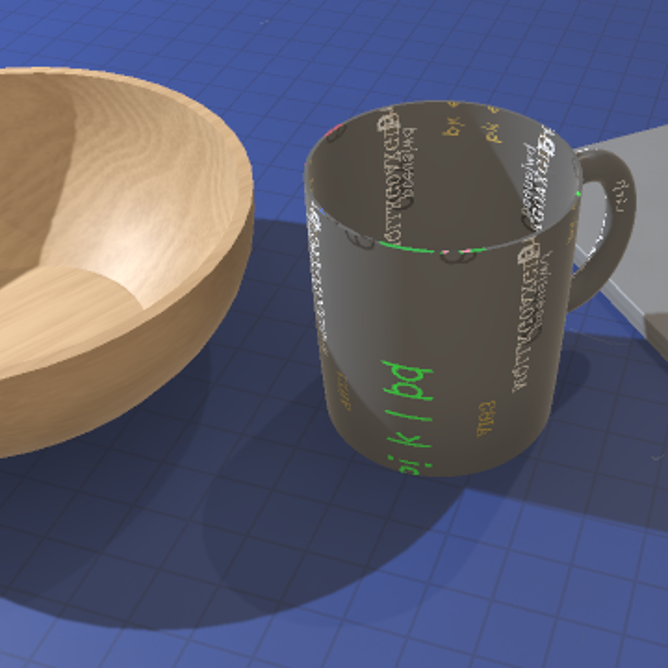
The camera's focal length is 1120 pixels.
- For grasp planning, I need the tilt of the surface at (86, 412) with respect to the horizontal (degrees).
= 67
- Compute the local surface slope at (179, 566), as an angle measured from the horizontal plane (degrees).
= 0
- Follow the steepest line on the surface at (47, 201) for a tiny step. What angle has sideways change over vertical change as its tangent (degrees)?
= 47
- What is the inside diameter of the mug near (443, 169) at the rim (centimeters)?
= 7.5
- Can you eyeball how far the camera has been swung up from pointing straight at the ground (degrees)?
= 49
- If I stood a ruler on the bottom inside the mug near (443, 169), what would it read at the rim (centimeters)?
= 8.2
